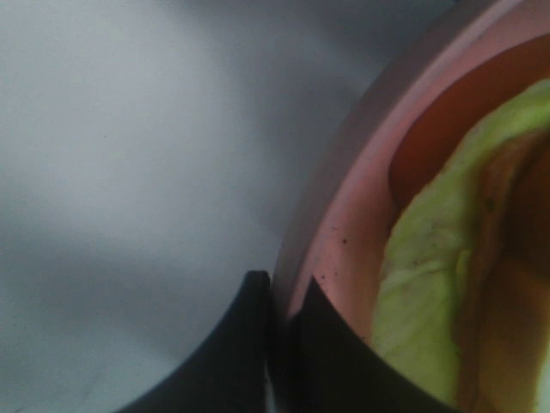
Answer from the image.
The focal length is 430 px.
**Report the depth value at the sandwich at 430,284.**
Close to 131 mm.

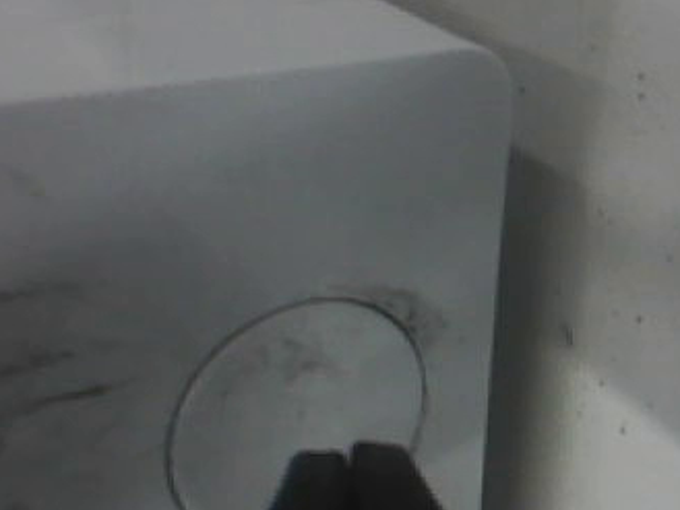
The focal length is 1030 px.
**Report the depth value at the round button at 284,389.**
Close to 130 mm.

